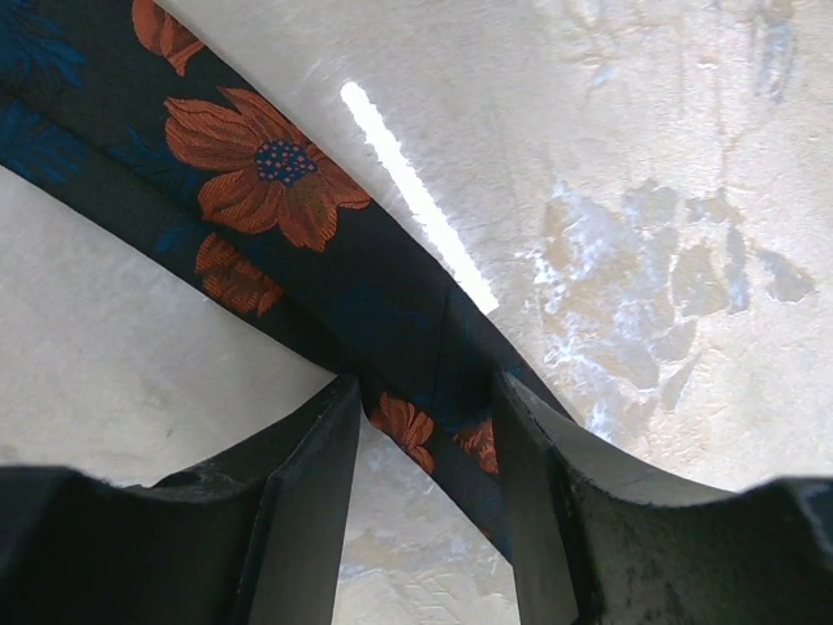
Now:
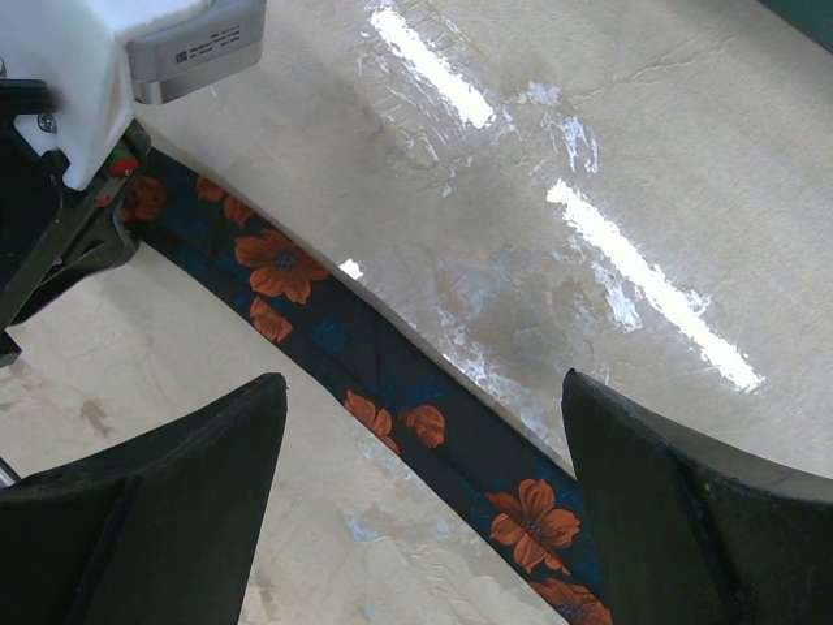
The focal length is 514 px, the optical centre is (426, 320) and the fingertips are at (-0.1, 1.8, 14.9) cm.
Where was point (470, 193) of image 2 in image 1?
[631, 86]
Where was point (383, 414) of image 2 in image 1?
[421, 418]
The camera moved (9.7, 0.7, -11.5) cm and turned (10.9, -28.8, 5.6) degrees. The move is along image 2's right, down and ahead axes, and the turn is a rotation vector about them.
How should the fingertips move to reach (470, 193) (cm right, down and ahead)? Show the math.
Same point in image 1: (631, 86)
Lens distortion: small
With the camera's turn undone = (631, 86) rotated by (-10.9, 28.8, -5.6) degrees = (973, 89)
Disparity in x = 973 - 470 = 503 px
Pixels from centre = 973 - 426 = 547 px
Depth = (focal length * move right - pixels from centre * move ahead) / disparity = (514 * 9.7 - 547 * (-11.5)) / 503 = (4985.8 - (-6290.5)) / 503 = 11276.3 / 503 = 22.4 cm
Right of the camera = (x - centre x) * depth / focal length = (470 - 426) * 22.4 / 514 = 1.9 cm
Down from the camera = (y - centre y) * depth / focal length = (193 - 320) * 22.4 / 514 = -5.5 cm
Offset = (right, down, depth) - fingertips = (1.9, -5.5, 22.4) - (-0.1, 1.8, 14.9) = (2.0, -7.3, 7.5) cm
Is that point where the fingertips would close? no
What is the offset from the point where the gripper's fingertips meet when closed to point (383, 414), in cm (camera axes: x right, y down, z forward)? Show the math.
Same point in image 1: (421, 418)
Lens distortion: small
With the camera's turn undone = (421, 418) rotated by (-10.9, 28.8, -5.6) degrees = (730, 535)
Disparity in x = 730 - 383 = 347 px
Pixels from centre = 730 - 426 = 304 px
Depth = (focal length * move right - pixels from centre * move ahead) / disparity = (514 * 9.7 - 304 * (-11.5)) / 347 = (4985.8 - (-3496)) / 347 = 8481.8 / 347 = 24.4 cm
Right of the camera = (x - centre x) * depth / focal length = (383 - 426) * 24.4 / 514 = -2.0 cm
Down from the camera = (y - centre y) * depth / focal length = (414 - 320) * 24.4 / 514 = 4.5 cm
Offset = (right, down, depth) - fingertips = (-2.0, 4.5, 24.4) - (-0.1, 1.8, 14.9) = (-1.9, 2.7, 9.5) cm
Is that point where the fingertips would close? no
